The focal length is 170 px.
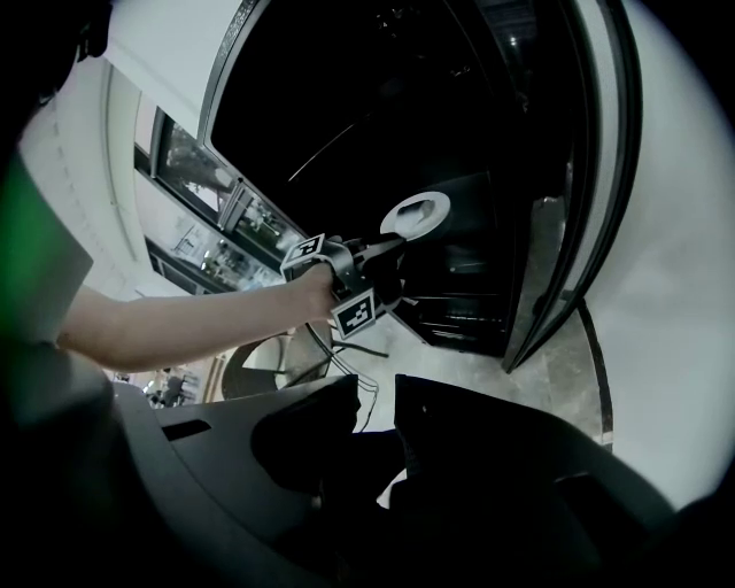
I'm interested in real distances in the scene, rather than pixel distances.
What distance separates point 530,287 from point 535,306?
36mm

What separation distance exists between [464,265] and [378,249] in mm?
533

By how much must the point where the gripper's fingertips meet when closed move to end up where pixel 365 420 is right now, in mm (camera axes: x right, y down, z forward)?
(-50, 619, 691)

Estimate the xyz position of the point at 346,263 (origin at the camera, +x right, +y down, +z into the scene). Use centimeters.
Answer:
(-3.7, -3.7, 20.9)

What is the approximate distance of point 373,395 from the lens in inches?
34.17

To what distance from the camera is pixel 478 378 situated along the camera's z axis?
2.145 feet

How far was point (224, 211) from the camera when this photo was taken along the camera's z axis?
3.133ft

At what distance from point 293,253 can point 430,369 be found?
2.673ft

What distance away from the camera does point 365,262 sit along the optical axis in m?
0.244

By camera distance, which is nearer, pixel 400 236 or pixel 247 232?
pixel 400 236

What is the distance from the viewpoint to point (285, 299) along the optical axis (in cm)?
18.0

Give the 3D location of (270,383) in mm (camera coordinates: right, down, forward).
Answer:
(-571, 482, 791)

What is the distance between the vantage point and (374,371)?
96.0 cm

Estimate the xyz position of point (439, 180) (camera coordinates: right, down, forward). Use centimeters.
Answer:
(15.2, -27.4, 36.6)

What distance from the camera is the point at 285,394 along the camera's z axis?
0.218 ft

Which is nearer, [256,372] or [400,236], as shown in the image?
[400,236]

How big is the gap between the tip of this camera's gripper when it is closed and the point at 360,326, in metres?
0.105

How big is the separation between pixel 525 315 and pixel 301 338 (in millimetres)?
989

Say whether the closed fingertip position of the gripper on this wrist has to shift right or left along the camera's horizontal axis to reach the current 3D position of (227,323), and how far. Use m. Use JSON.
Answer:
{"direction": "left", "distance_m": 0.147}

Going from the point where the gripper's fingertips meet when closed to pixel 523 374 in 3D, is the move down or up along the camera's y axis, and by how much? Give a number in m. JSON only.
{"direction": "down", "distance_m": 0.280}

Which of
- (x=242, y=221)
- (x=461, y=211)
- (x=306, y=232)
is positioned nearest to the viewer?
(x=306, y=232)

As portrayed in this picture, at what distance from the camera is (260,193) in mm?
233

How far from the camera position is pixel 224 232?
1113 millimetres

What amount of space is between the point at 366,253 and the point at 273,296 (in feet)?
0.439

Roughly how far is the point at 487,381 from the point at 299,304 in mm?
799

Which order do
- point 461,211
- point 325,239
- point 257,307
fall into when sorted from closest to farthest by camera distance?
point 257,307, point 325,239, point 461,211

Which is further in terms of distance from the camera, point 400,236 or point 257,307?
point 400,236
